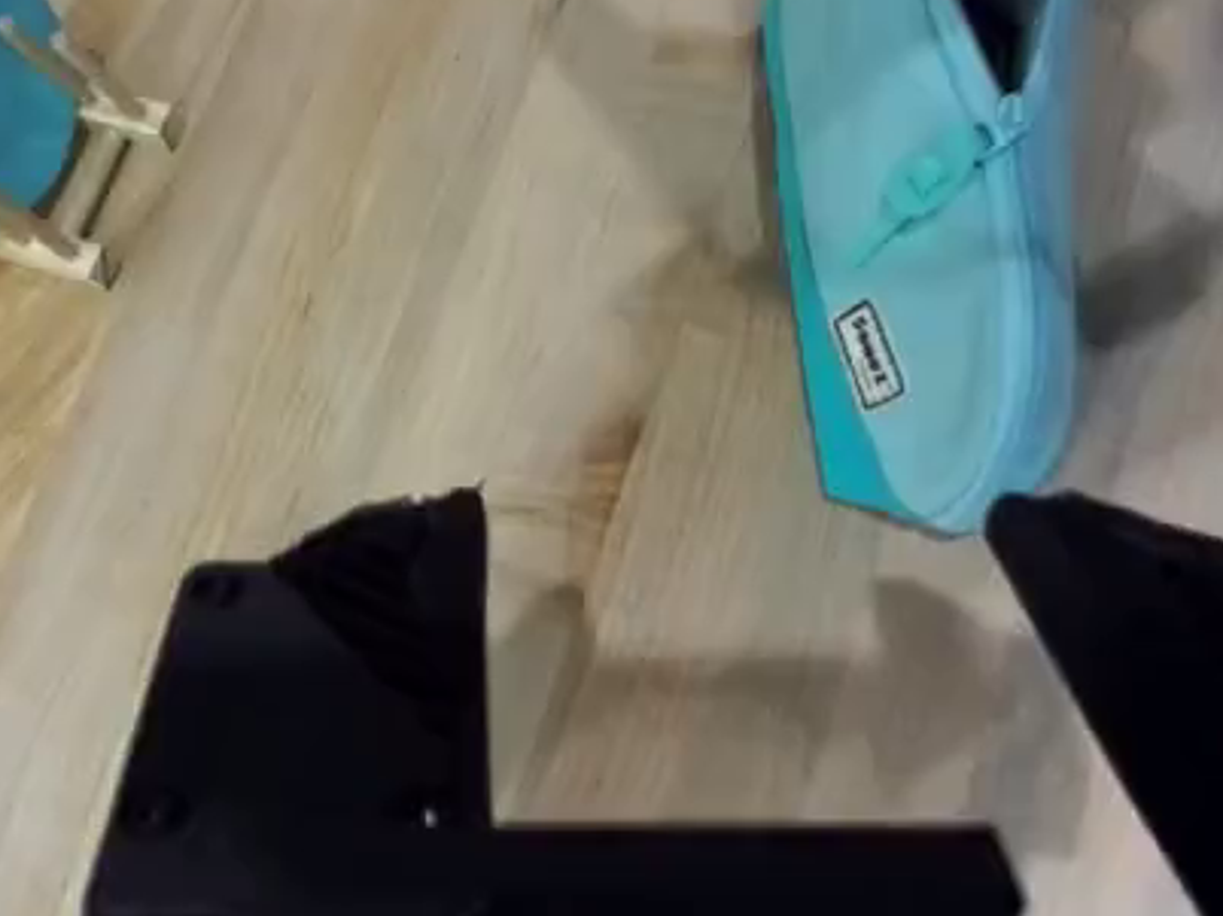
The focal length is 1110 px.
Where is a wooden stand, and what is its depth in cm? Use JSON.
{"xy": [34, 241], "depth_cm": 45.1}
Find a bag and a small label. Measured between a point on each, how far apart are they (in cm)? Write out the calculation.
Bag: at (920, 19), depth ≈ 32.4 cm
Small label: at (859, 330), depth ≈ 35.3 cm
Difference in the image plane ≈ 8.8 cm
Depth difference = 35.3 - 32.4 = 2.9 cm
Distance = √(difference in the image plane² + depth difference²) = √(8.8² + 2.9²) = 9.3 cm
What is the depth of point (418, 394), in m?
0.430
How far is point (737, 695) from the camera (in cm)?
37.7
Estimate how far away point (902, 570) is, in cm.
37.5
